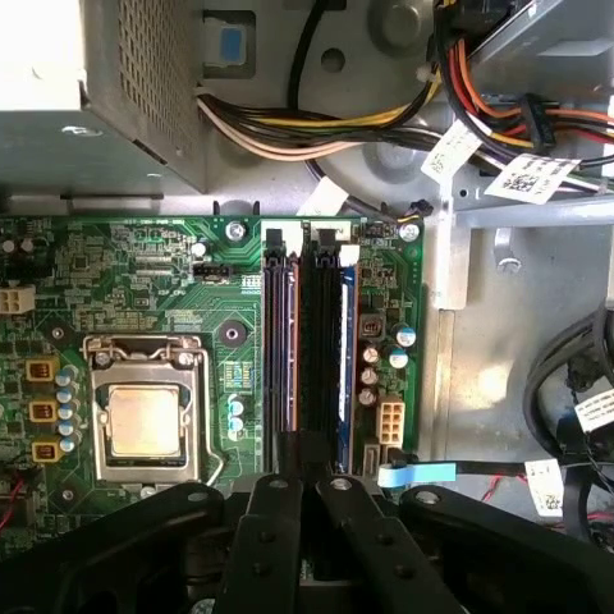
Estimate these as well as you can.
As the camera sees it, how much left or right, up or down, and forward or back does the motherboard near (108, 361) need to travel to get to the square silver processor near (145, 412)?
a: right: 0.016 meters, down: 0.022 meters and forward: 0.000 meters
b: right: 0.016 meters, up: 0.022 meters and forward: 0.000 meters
a: right: 0.016 meters, down: 0.022 meters and forward: 0.000 meters

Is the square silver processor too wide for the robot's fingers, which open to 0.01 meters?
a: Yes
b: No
a: Yes

